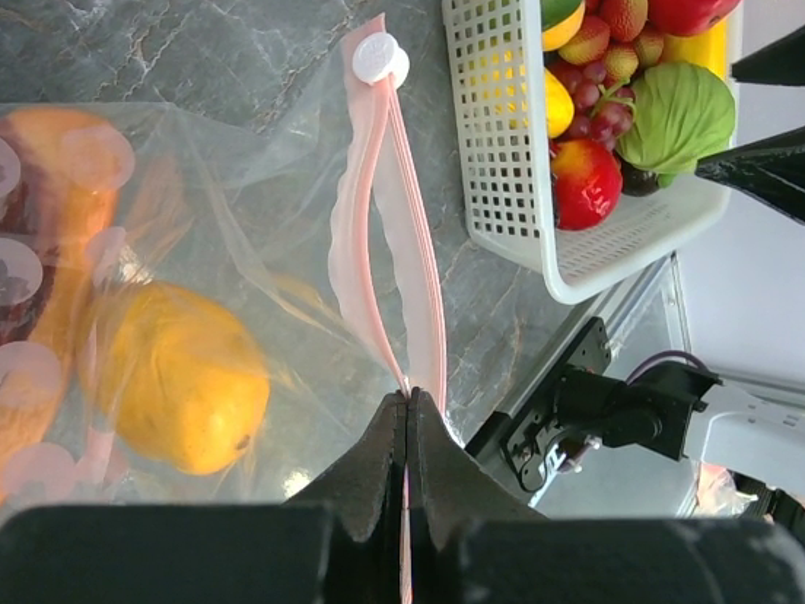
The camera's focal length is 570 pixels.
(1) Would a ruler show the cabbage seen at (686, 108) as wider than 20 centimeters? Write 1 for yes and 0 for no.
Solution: 0
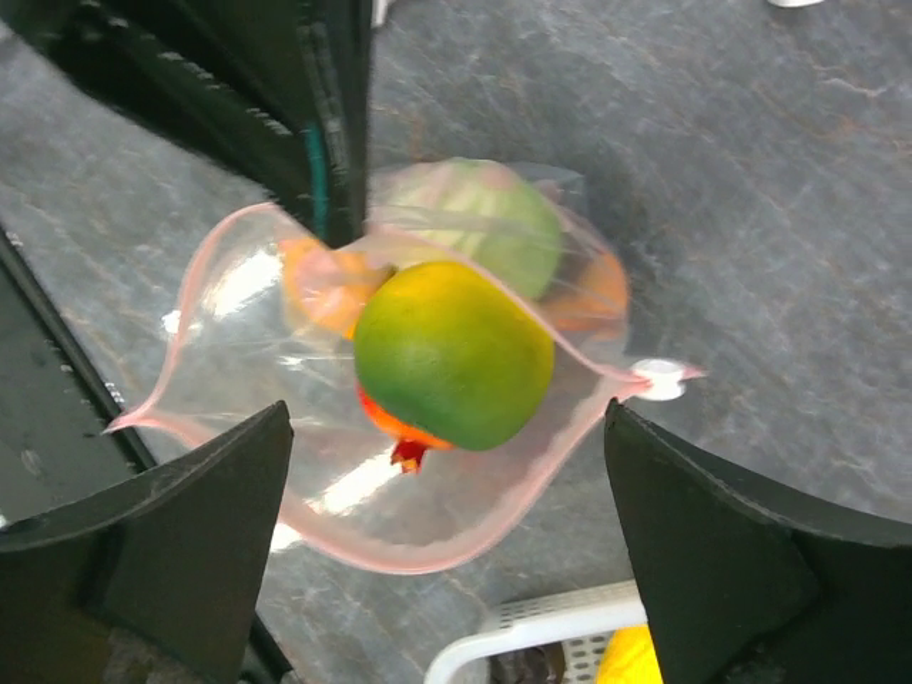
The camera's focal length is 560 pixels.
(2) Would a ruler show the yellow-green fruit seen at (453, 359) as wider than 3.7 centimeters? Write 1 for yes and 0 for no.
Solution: 1
